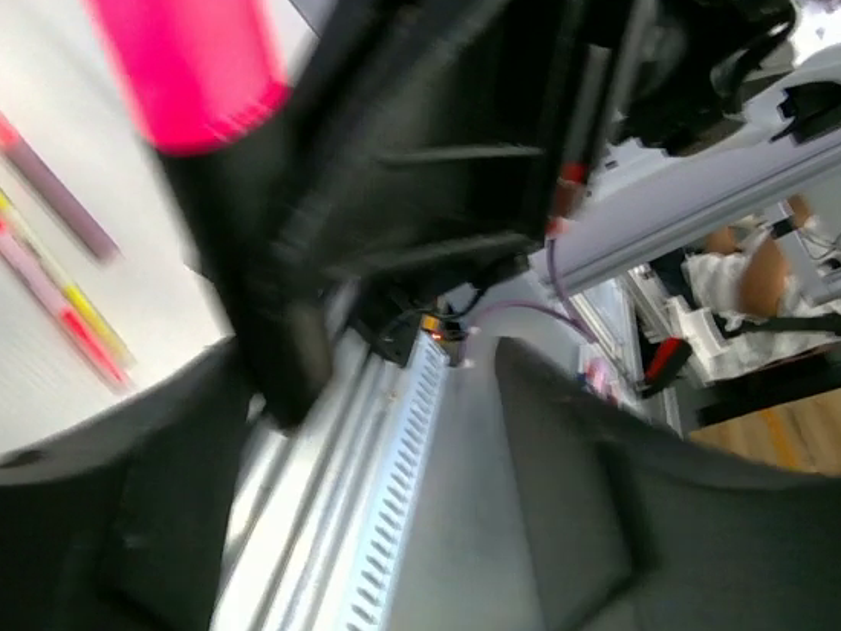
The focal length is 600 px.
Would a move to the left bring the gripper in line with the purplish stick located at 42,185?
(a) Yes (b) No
a

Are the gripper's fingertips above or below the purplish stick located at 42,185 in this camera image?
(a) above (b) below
b

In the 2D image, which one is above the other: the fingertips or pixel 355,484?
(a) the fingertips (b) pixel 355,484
a

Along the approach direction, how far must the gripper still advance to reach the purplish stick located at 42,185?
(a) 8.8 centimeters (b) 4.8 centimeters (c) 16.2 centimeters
c

